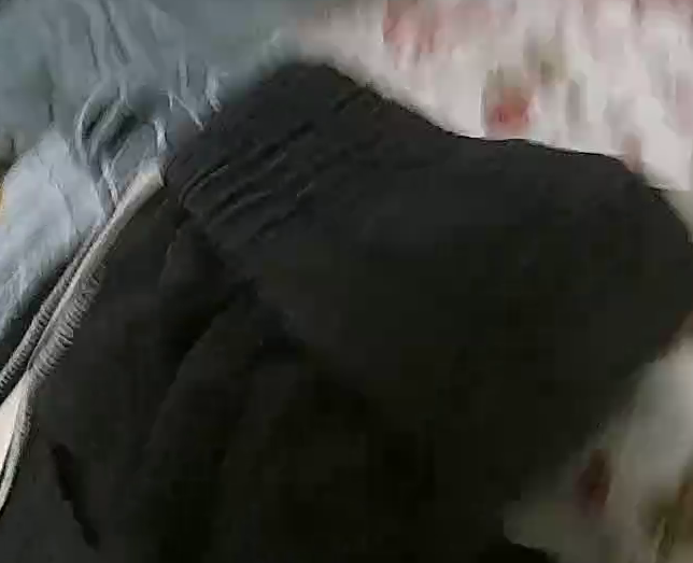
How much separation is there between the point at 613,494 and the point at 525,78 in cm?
14.5

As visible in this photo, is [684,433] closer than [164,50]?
Yes

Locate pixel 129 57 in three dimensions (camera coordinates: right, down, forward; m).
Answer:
(-0.130, -0.137, 0.376)

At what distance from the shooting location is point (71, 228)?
1.201 ft

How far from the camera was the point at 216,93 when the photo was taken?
33.8 cm

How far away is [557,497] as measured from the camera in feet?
0.372

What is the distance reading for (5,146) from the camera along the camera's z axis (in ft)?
1.335

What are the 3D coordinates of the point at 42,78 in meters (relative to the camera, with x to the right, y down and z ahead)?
(-0.194, -0.134, 0.385)

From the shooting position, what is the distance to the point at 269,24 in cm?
36.0

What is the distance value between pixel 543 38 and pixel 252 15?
0.201 metres

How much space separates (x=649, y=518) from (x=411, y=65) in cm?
20.7

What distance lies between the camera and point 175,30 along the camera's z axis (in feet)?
1.203

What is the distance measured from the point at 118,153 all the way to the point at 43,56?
3.54 inches

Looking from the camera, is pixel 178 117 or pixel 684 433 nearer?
pixel 684 433

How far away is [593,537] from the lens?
105 mm

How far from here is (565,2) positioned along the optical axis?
22.3 cm

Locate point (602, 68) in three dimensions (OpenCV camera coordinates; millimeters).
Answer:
(77, -65, 186)

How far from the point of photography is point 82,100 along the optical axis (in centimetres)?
38.8

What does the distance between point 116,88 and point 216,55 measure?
68 millimetres

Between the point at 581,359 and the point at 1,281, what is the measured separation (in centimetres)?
37.9
